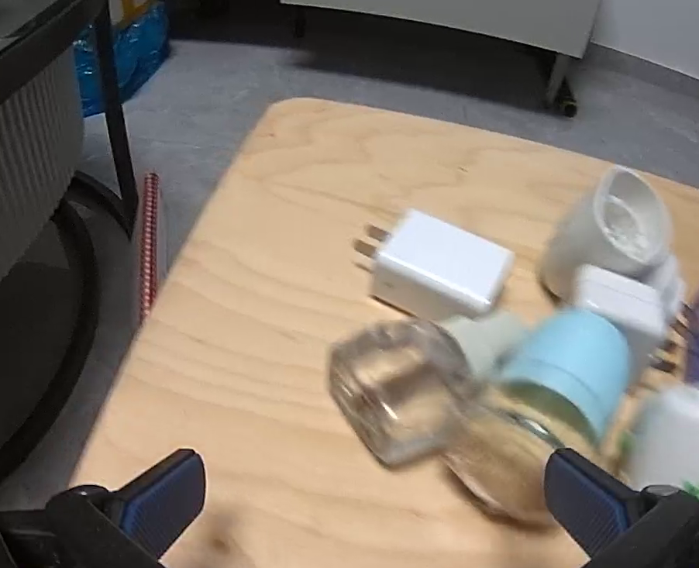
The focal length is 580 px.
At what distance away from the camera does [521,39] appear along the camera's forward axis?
1.000 m

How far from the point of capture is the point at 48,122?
1.478 ft

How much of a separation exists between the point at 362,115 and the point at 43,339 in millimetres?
520

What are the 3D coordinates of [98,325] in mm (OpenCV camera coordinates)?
(-323, 48, 694)

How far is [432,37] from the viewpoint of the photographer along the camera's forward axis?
1378 millimetres

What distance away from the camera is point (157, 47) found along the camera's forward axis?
1.135 m

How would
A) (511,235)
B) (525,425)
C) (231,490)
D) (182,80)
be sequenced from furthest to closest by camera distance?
(182,80)
(511,235)
(231,490)
(525,425)

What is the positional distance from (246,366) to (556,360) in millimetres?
114

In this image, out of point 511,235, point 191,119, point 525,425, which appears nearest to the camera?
point 525,425

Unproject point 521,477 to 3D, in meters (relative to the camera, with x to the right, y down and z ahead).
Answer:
(0.052, 0.058, 0.162)

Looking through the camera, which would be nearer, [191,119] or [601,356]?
[601,356]

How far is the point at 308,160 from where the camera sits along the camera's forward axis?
12.43 inches

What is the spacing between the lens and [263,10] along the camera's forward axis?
140.8 centimetres

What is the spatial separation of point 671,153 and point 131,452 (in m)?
1.344

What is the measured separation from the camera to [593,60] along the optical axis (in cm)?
143.7

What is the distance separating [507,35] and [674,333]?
0.909m

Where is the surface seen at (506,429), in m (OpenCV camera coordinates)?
(0.046, 0.043, 0.163)

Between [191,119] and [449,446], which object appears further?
[191,119]

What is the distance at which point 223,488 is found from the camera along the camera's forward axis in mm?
181

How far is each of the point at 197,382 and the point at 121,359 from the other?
50.9cm

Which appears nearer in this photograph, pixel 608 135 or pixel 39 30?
pixel 39 30

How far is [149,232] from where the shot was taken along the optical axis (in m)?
0.561

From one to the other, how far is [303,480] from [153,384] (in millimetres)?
68
